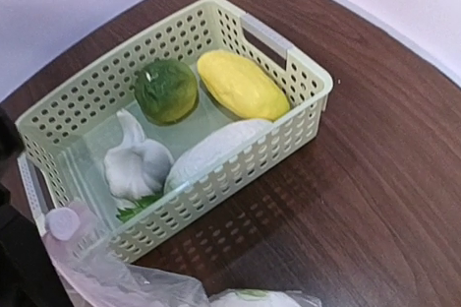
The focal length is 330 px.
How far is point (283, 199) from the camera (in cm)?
32.5
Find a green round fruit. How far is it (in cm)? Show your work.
Location: (165, 87)
Endpoints: (135, 92), (197, 92)
Apparent size = 197 − 135 = 62 px
True size ≈ 7.0 cm
Depth = focal length × true size / apparent size = 330 × 7.0 / 62 = 37.3 cm
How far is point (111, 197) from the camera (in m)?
0.367
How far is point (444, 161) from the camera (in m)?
0.298
